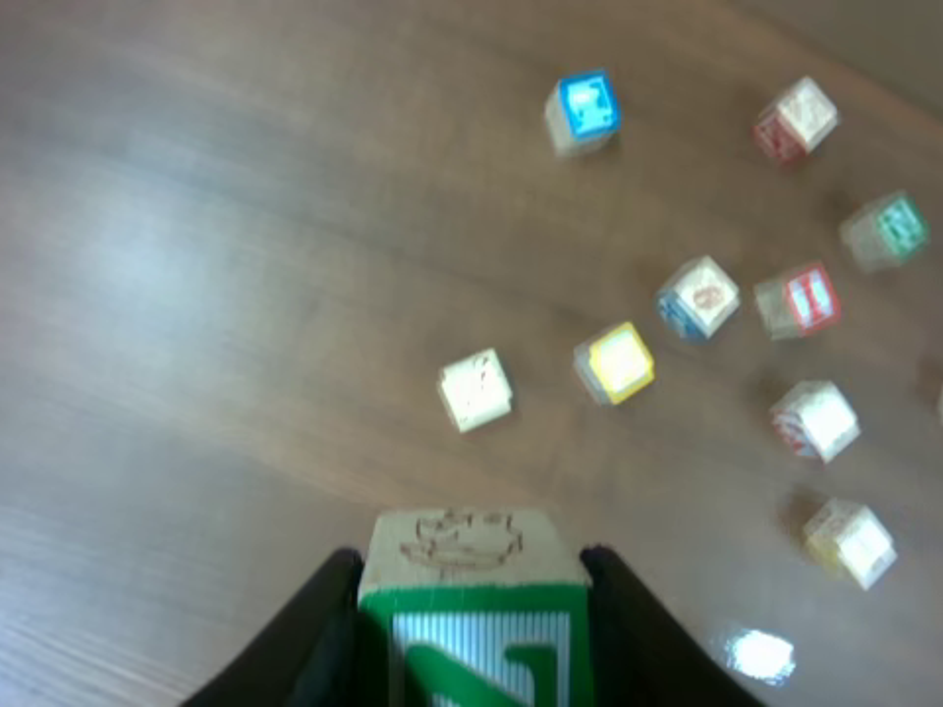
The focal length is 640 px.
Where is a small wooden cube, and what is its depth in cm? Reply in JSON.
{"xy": [700, 297], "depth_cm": 36.5}
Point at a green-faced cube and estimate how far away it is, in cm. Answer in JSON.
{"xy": [883, 232], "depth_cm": 38.6}
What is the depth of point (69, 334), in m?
0.343
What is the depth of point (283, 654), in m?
0.063
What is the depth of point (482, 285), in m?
0.378
